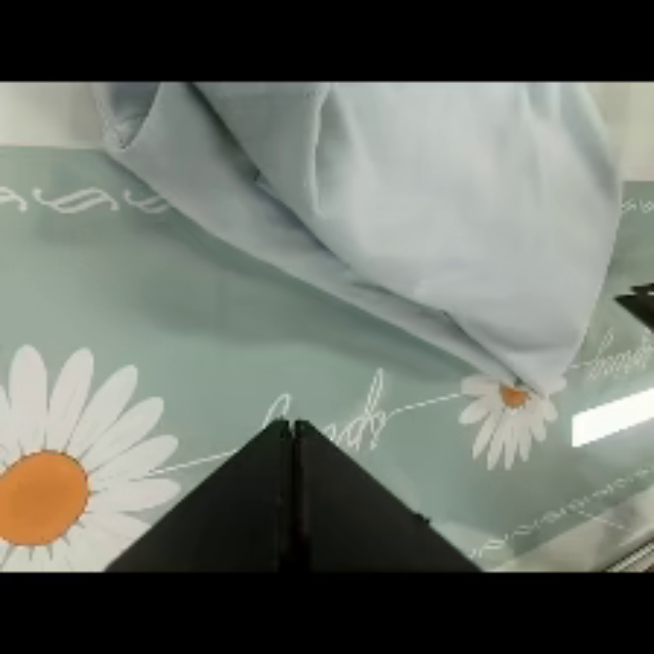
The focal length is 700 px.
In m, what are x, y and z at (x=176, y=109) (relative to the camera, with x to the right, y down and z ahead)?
(-0.051, -0.091, 0.277)

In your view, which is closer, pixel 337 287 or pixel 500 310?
pixel 337 287

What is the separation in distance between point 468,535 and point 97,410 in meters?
0.272

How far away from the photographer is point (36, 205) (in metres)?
0.249

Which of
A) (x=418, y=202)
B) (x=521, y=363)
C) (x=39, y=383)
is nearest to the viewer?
(x=39, y=383)

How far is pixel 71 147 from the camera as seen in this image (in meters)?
0.254

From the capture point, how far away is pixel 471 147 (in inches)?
15.44

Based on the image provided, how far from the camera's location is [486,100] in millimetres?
394

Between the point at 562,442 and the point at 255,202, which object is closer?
the point at 255,202

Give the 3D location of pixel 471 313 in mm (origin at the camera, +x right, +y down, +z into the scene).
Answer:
(99, -15, 415)

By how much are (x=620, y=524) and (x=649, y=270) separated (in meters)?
0.212

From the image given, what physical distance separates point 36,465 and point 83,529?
0.035m

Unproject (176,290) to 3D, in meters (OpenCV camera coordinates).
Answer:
(-0.053, -0.020, 0.290)

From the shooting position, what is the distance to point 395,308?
374mm

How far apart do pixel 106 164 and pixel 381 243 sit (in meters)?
0.150

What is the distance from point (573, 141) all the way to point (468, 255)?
12.2 cm

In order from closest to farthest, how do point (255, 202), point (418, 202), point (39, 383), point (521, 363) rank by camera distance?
point (39, 383) → point (255, 202) → point (418, 202) → point (521, 363)

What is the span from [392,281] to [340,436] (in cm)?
8.5

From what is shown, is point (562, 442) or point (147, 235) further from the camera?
point (562, 442)

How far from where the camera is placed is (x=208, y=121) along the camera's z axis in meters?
0.287

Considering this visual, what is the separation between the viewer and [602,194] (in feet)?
1.598

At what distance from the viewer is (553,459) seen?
49.9 cm

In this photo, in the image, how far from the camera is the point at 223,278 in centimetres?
30.3
